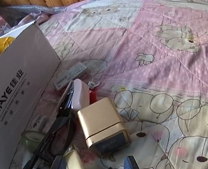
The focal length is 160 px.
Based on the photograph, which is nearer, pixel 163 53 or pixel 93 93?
pixel 93 93

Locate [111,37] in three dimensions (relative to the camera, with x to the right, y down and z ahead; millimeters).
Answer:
(17, -113, 366)

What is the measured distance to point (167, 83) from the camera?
233 millimetres

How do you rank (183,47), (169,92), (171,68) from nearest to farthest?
1. (169,92)
2. (171,68)
3. (183,47)

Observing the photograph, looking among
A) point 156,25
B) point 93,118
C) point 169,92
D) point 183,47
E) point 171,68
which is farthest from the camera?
point 156,25

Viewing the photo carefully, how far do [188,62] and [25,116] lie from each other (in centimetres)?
31.6

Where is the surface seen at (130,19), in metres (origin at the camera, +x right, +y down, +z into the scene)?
(0.073, -0.181, 0.404)

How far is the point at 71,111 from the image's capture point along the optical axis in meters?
0.202

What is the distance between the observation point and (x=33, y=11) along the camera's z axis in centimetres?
68.6

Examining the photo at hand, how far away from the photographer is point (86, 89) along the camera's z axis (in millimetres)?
237

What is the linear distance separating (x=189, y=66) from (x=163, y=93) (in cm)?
7.9

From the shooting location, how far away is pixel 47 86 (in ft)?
1.046

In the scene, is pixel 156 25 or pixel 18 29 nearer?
pixel 18 29

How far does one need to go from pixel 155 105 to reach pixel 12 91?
0.235m

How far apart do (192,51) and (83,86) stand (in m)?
0.216

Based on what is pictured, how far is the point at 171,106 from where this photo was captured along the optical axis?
204 millimetres

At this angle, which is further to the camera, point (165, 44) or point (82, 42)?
point (82, 42)

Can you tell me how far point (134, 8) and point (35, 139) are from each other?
456 millimetres

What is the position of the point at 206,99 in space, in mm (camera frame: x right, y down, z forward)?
(151, 14, 194)

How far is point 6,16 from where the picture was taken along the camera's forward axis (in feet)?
2.209

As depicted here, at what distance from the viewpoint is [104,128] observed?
16.2cm

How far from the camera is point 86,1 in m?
0.588

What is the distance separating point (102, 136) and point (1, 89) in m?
0.188
